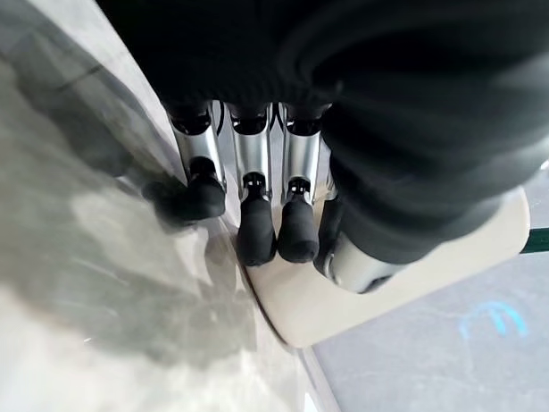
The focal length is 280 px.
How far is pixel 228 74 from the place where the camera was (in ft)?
0.234

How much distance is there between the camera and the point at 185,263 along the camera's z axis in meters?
0.089

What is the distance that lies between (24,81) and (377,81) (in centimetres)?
7.1

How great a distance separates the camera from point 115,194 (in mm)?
72

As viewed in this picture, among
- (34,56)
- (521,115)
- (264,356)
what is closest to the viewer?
(521,115)

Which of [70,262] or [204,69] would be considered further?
[204,69]

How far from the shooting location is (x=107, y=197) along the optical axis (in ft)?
0.225

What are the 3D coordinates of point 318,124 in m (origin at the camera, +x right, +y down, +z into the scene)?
(0.019, -0.034, 0.122)

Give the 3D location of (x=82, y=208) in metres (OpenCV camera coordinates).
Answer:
(-0.039, 0.001, 0.059)

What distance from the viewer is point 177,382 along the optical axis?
0.181 ft

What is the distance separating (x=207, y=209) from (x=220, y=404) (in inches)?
2.59

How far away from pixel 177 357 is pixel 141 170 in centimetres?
6.1

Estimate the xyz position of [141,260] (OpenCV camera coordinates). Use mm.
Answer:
(-32, 13, 68)

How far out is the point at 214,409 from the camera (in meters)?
0.060

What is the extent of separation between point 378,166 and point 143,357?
0.060 meters

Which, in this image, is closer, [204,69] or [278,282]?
[204,69]

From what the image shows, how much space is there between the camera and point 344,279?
0.352 feet

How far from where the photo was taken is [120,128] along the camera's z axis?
9.4cm

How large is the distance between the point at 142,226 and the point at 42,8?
0.228ft

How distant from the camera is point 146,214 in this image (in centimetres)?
8.2

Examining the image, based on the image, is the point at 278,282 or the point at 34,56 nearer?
the point at 34,56

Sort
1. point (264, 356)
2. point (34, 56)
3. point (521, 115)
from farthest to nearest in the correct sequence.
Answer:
point (264, 356) > point (34, 56) > point (521, 115)

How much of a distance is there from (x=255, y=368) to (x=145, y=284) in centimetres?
5.4
